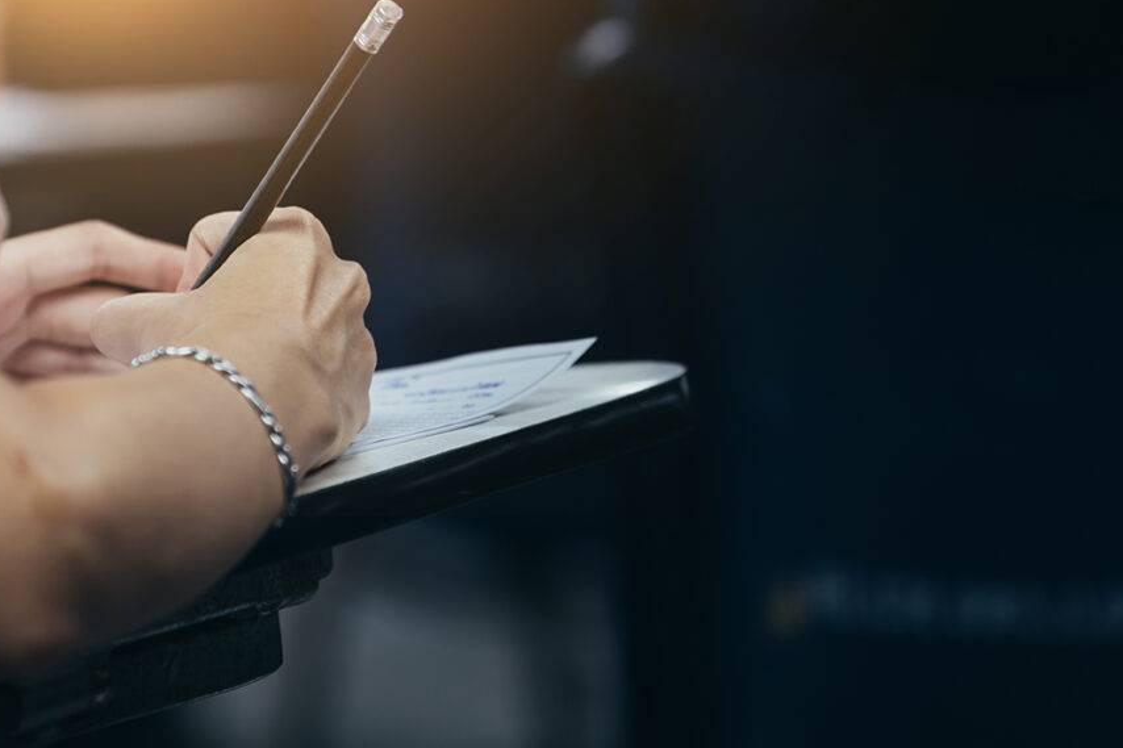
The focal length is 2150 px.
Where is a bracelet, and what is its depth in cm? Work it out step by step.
Pixel: (255, 405)
Endpoints: (184, 347), (300, 477)
Size in the image = √((300 - 184)² + (477 - 347)²) = 174 px
Physical size ≈ 5.5 cm
Depth = focal length · physical size / size in the image = 2150 · 5.5 / 174 = 68.0 cm
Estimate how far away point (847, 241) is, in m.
1.121
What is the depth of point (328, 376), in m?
0.718
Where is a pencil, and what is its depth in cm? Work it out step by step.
Pixel: (307, 132)
Endpoints: (196, 288), (395, 1)
Size in the image = √((395 - 196)² + (288 - 1)²) = 349 px
Physical size ≈ 11.8 cm
Depth = focal length · physical size / size in the image = 2150 · 11.8 / 349 = 72.7 cm
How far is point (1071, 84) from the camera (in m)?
1.058
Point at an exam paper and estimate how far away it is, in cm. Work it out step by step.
Pixel: (458, 392)
Endpoints: (347, 451), (593, 341)
Size in the image = √((593 - 347)² + (451 - 341)²) = 269 px
Physical size ≈ 9.8 cm
Depth = focal length · physical size / size in the image = 2150 · 9.8 / 269 = 78.3 cm
